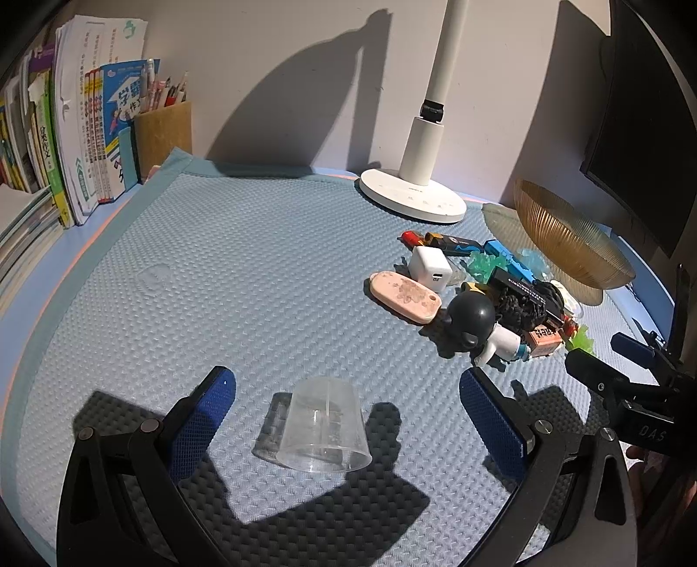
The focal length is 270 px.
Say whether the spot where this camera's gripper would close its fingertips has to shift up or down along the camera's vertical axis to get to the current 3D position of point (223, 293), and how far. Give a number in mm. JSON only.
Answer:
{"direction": "up", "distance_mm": 34}

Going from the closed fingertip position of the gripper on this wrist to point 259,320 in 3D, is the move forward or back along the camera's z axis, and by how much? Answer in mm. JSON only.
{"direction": "forward", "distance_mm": 36}

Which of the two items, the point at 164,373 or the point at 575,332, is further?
the point at 575,332

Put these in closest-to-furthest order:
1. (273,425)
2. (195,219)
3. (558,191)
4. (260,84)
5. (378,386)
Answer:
(273,425)
(378,386)
(195,219)
(260,84)
(558,191)

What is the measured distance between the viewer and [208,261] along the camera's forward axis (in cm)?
19.8

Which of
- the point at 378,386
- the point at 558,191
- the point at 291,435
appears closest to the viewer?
the point at 291,435

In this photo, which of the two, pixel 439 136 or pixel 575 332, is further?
pixel 439 136

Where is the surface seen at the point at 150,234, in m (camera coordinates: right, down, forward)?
(-0.193, -0.056, 0.208)

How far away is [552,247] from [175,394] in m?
0.415

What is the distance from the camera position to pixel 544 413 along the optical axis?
14.1 centimetres

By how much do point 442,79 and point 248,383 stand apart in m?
0.409

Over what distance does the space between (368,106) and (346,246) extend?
27.5cm

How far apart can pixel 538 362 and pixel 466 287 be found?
9.3 cm

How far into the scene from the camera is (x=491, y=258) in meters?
0.251

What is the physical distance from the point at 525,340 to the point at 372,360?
0.419 ft

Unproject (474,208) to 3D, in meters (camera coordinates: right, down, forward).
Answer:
(0.206, -0.133, 0.380)

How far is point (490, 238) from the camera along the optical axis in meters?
0.320

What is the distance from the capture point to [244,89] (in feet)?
1.009

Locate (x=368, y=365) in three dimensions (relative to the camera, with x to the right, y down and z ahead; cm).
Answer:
(1.4, 4.4, 15.7)

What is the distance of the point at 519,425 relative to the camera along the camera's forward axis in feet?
0.206

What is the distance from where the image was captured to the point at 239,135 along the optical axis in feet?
1.185

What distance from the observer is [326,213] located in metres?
0.281

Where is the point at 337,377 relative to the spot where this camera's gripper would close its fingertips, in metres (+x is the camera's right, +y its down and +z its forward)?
(-0.004, 0.014, 0.017)

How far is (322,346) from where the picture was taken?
6.34 inches

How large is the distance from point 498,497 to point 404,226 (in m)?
0.272

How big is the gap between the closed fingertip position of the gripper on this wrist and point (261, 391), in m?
0.049

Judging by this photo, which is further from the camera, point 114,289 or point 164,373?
point 114,289
